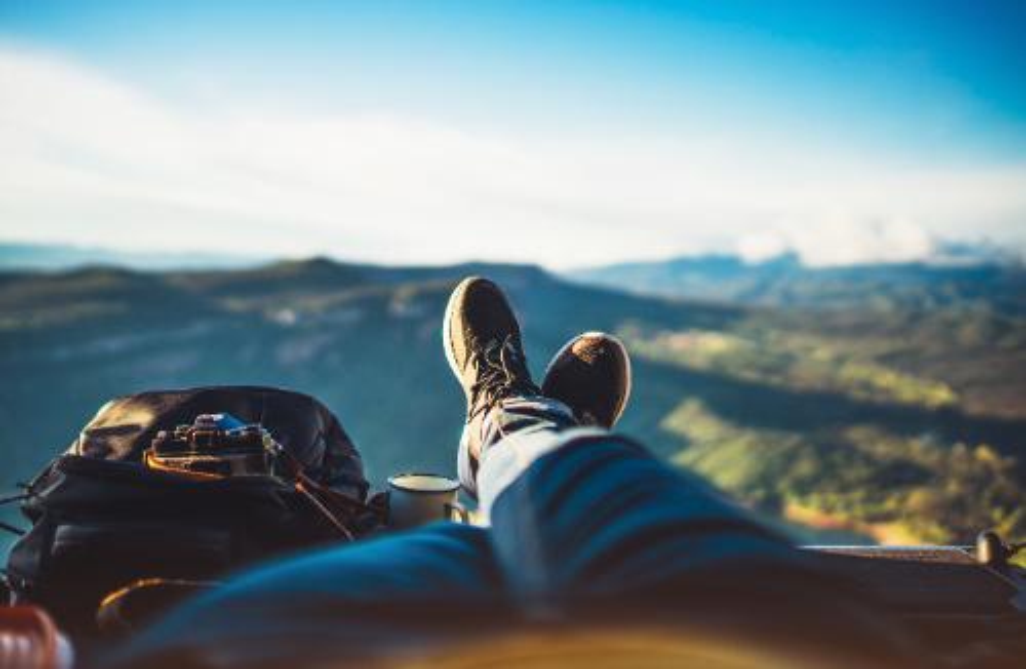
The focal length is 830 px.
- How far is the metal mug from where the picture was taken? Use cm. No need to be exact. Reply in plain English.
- Close to 101cm.
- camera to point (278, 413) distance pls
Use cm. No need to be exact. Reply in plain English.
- Estimated at 120cm.
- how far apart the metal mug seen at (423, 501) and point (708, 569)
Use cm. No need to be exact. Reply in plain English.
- About 48cm apart.
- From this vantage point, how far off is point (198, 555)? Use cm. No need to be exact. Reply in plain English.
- About 85cm.
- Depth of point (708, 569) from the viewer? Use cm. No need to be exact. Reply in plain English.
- 60cm.
